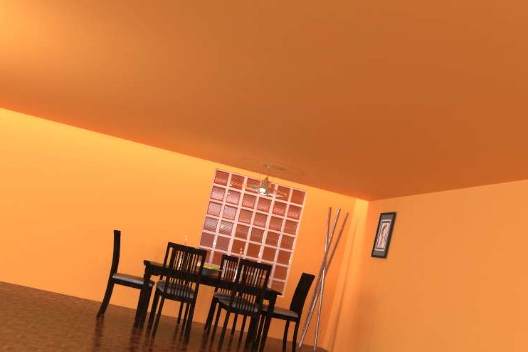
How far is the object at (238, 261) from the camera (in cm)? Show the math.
Opposite edges: (240, 247), (234, 280)
Physical size ≈ 31.8 cm
Apparent size = √((240 - 234)² + (280 - 247)²) = 34 px
Focal length ≈ 630 px
Distance from the camera = focal length · physical size / apparent size = 630 · 31.8 / 34 = 589.2 cm
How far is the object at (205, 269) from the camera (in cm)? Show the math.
Opposite edges: (192, 267), (221, 273)
Physical size ≈ 27.6 cm
Apparent size = √((221 - 192)² + (273 - 267)²) = 30 px
Distance from the camera = focal length · physical size / apparent size = 630 · 27.6 / 30 = 579.6 cm
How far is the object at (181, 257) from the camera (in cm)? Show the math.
Opposite edges: (186, 234), (179, 268)
Physical size ≈ 31.4 cm
Apparent size = √((186 - 179)² + (268 - 234)²) = 35 px
Distance from the camera = focal length · physical size / apparent size = 630 · 31.4 / 35 = 565.2 cm
